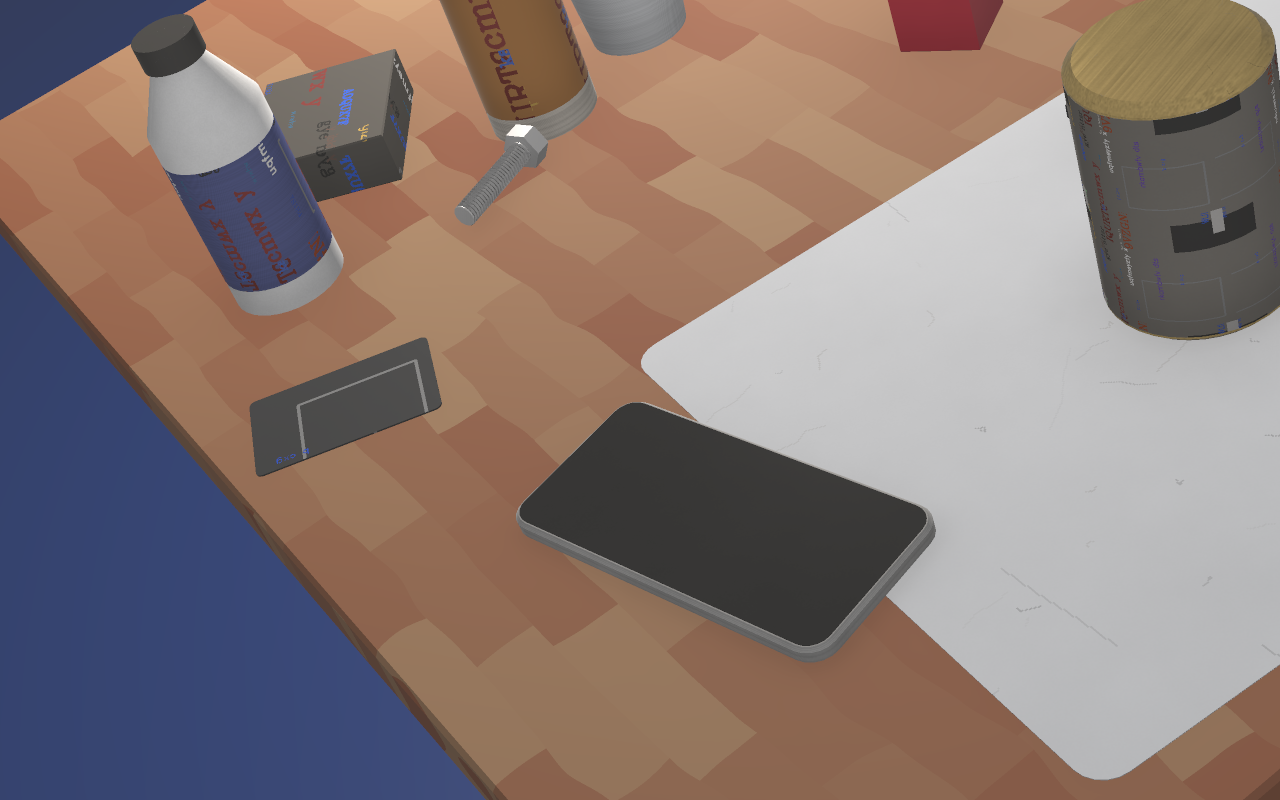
Tell me whether the bottle seen at (x=234, y=172) is closer to the camera than the can seen at (x=1180, y=163). True or false?
False.
Tell me which of pixel (x=297, y=136) and the card seen at (x=343, y=406) sits nearer to the lens.
The card seen at (x=343, y=406).
40 cm — is the bolt seen at (x=514, y=158) closer than that to the camera? True or false?
False.
